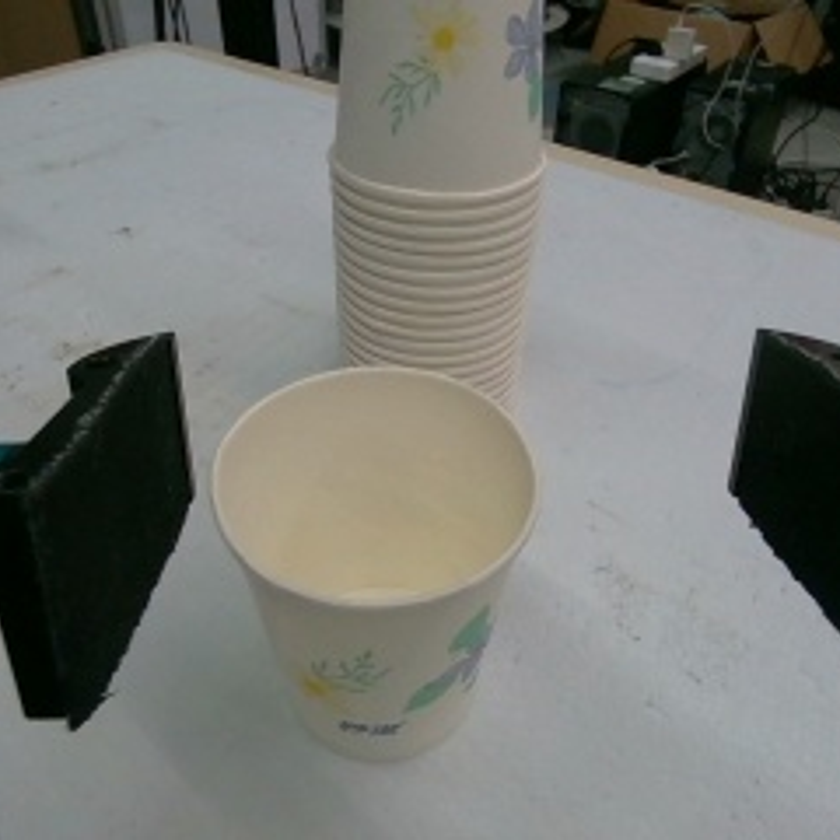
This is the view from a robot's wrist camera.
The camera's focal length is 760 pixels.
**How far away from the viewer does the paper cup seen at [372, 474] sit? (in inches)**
8.2 inches.

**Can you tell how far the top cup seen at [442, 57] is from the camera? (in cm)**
20.7 centimetres.

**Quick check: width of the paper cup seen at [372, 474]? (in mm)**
65 millimetres.

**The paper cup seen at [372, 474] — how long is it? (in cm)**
9.2 centimetres.

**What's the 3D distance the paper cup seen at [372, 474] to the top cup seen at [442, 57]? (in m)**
0.115 metres.

